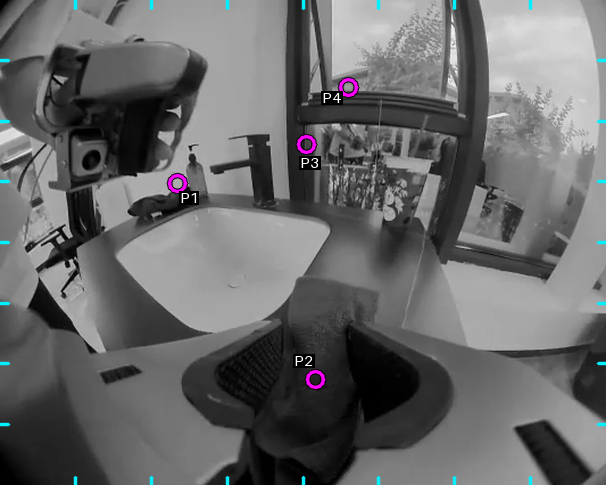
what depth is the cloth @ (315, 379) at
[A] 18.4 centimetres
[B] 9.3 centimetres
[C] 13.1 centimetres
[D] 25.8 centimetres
B

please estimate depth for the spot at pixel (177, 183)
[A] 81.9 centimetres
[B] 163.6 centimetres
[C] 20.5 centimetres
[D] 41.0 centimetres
A

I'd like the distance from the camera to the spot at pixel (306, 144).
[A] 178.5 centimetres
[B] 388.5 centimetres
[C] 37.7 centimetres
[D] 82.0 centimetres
D

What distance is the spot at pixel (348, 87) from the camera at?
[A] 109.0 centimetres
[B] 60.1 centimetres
B

